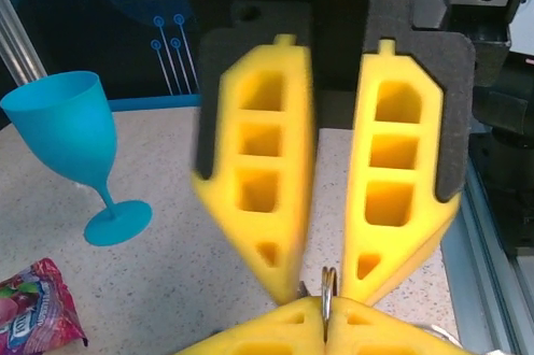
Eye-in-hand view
How far do the arm's fingertips sit from the purple snack pouch? [m] Leave out the unit.
Answer: 0.329
I need to know whether the blue goblet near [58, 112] is less than 0.1 m from the hand's fingertips. True or false?
Answer: false
